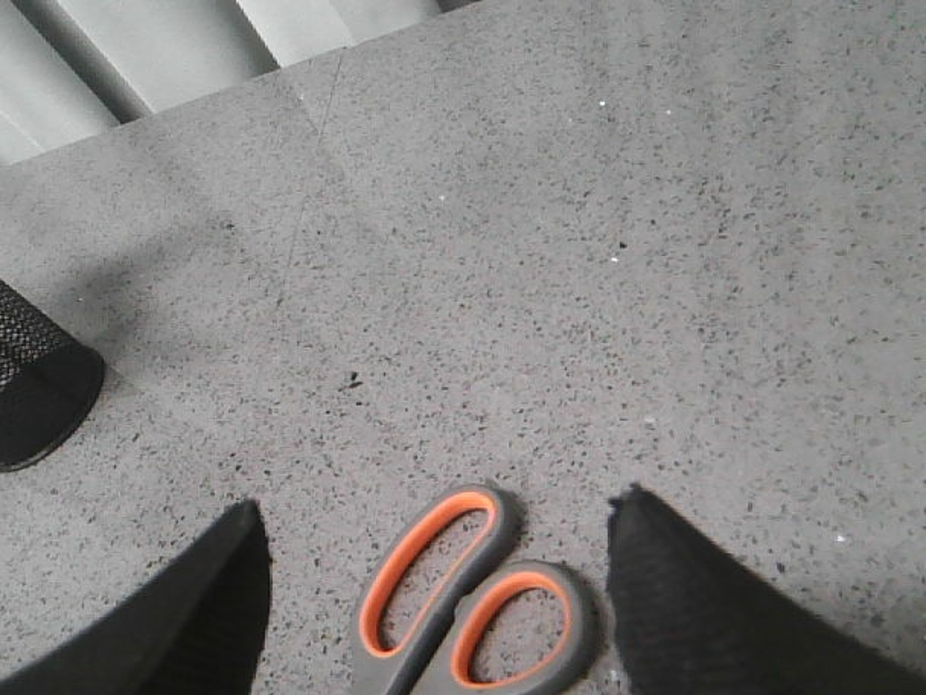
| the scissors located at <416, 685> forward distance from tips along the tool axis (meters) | 0.087 |
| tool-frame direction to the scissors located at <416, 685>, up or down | down |
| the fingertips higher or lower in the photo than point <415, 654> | higher |
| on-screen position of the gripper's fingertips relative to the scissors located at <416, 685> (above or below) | above |
